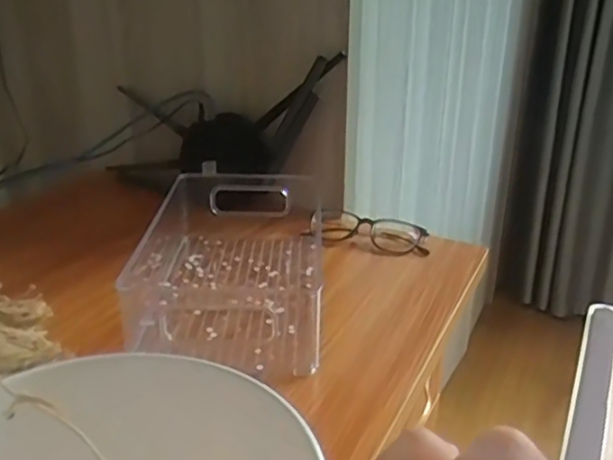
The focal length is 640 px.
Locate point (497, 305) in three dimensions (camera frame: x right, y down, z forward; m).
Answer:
(0.533, 0.210, 1.774)

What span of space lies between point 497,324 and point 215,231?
1154 mm

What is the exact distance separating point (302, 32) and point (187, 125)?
192mm

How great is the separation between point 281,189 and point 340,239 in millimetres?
88

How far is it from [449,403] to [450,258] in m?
1.060

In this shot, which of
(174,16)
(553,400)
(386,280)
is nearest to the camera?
(386,280)

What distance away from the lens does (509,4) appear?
1373mm

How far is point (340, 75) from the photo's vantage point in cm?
73.7

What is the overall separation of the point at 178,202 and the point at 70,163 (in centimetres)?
30.8

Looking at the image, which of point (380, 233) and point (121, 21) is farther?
point (121, 21)

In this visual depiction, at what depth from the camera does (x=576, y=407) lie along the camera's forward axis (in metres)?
1.254

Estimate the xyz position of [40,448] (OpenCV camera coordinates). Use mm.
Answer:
(-114, 94, 283)

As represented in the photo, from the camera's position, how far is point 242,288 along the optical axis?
614 millimetres

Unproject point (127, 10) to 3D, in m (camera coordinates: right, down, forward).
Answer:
(-0.225, -0.277, 0.825)

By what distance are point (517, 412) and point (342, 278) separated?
119.3cm

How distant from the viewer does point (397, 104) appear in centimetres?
96.2

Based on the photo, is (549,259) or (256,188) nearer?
(256,188)

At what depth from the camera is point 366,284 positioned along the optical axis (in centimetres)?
62.6

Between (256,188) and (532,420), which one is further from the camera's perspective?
(532,420)

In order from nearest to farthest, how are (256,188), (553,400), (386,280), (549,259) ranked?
(386,280) < (256,188) < (553,400) < (549,259)

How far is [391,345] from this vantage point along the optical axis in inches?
21.16

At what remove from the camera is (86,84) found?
0.884m

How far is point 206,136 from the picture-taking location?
0.805 metres
